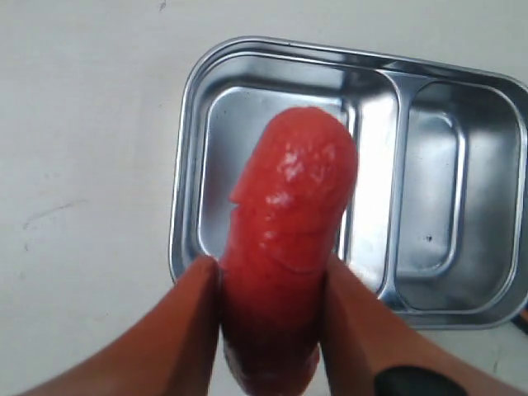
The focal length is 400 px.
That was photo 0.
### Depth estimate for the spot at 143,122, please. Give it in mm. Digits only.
259

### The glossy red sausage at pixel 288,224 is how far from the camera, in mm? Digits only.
89

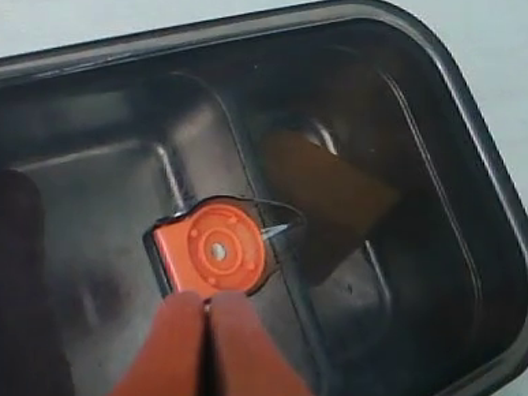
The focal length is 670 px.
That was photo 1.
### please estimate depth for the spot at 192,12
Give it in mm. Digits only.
322

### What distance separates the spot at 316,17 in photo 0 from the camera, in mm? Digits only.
284

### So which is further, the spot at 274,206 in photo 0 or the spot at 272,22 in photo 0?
spot at 272,22 in photo 0

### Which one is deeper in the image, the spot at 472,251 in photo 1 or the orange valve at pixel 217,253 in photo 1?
spot at 472,251 in photo 1

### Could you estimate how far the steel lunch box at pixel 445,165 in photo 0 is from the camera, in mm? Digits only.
304

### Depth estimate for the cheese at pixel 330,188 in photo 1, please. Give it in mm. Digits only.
291

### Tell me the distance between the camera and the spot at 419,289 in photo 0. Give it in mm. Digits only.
282

